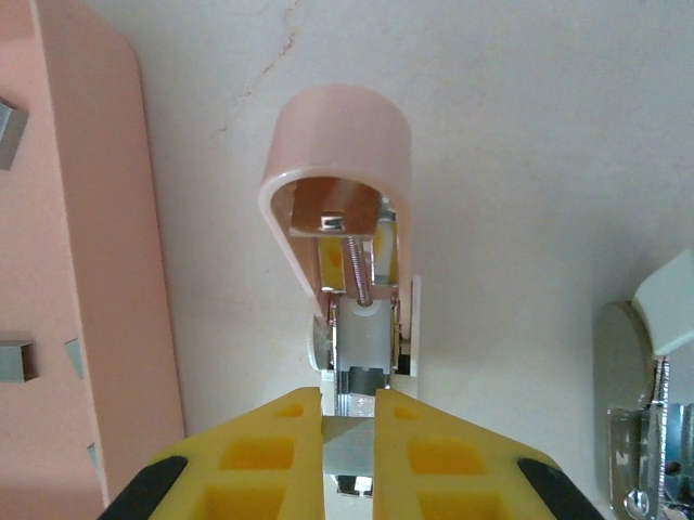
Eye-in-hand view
For this image, is point (146,390) less than 0.24 m away from the camera? Answer: Yes
Determine whether the stapler near (342,216) or point (76,275) is closer to the camera. Answer: stapler near (342,216)
Tell me how far into the scene point (297,417) sits, measured from the camera. Measure in metres. No need to be exact. Leave out the unit. Answer: 0.08
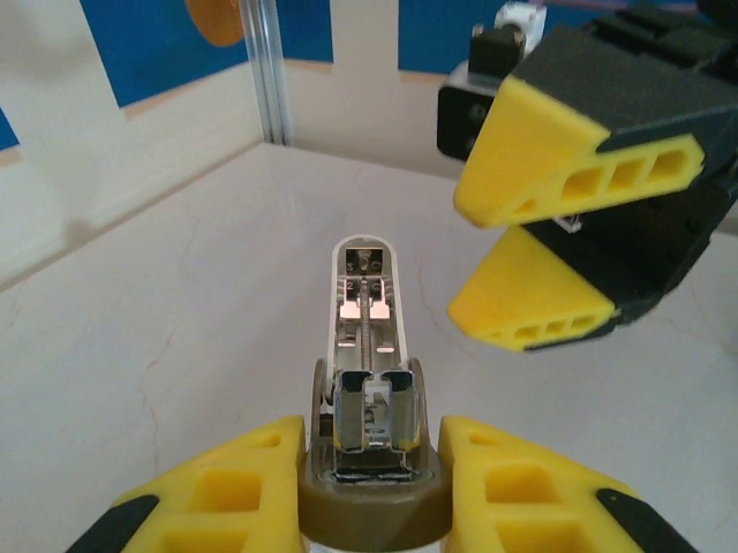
For this image, is the stapler near (369,302) less than 0.2 m away from the camera? Answer: Yes
Determine whether point (77,372) or point (144,224) is closer to the camera. Answer: point (77,372)
Tell me how far into the scene point (265,217) sits, measured from the camera. Measure in metres. No need to be exact. Leave out the unit. Answer: 0.59
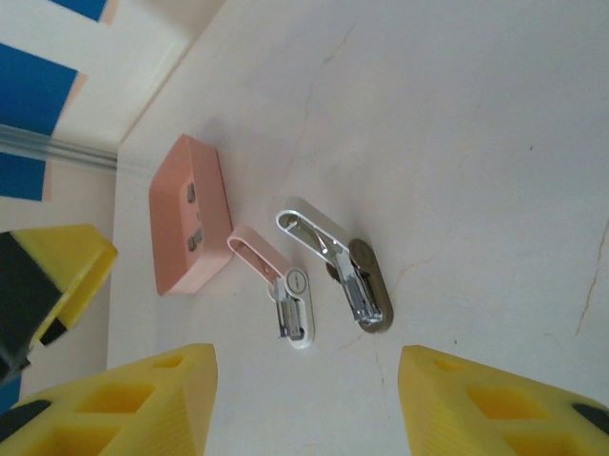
For this image, is the stapler near (290,296) less than 0.5 m away from the camera? Answer: Yes
Determine whether point (477,192) or the salmon-pink tray near (171,228) is closer to the camera. Answer: point (477,192)
Tell me how far into the scene point (127,129) sits, measured from the camera. Measure in metres. No need to be exact. Leave out the unit. Answer: 0.83
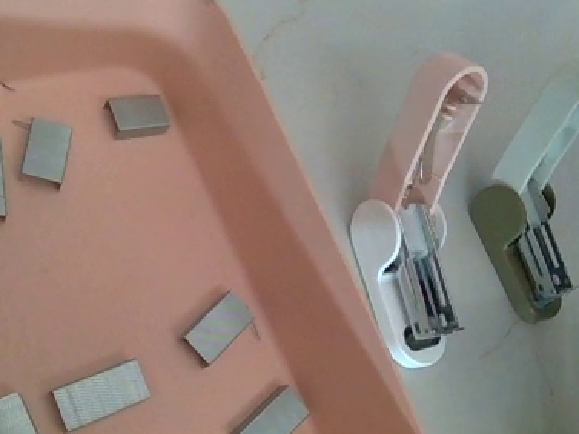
For this image, is the tray near (291,236) less than 0.3 m away from the camera? Answer: Yes
Determine whether point (135,183) or point (533,387) is closer to the camera. Answer: point (135,183)
Tell me how far into the scene point (97,335) sits, measured from the camera. Measure in metres. No need to be exact. Leave out the unit. Answer: 0.18
